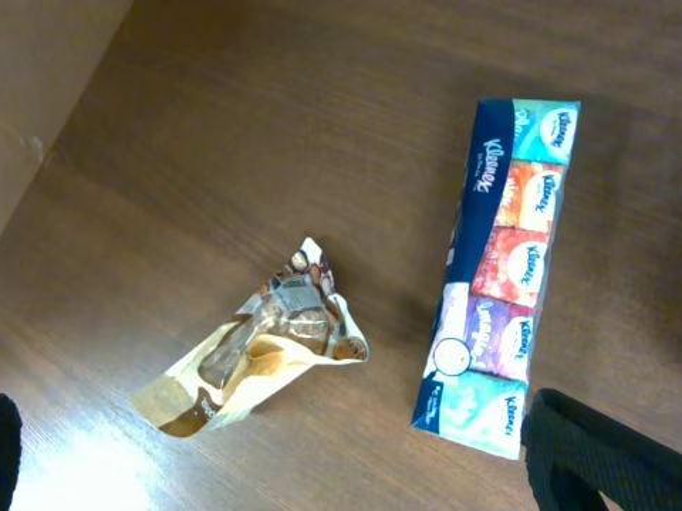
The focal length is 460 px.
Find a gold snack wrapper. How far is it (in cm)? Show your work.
Location: (290, 332)
Endpoints: (185, 437), (340, 295)
Span in pixels = sqrt((340 - 185)^2 + (437 - 295)^2) = 210 px
Actual span ≈ 17.6 cm
Depth = focal length * actual span / span in pixels = 460 * 17.6 / 210 = 38.6 cm
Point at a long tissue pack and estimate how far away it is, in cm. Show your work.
Location: (524, 129)
Endpoints: (464, 443), (525, 99)
Span in pixels = sqrt((525 - 464)^2 + (443 - 99)^2) = 349 px
Actual span ≈ 26.4 cm
Depth = focal length * actual span / span in pixels = 460 * 26.4 / 349 = 34.8 cm
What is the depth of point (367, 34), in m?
0.476
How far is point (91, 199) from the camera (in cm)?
53.8
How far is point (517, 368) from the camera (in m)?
0.319
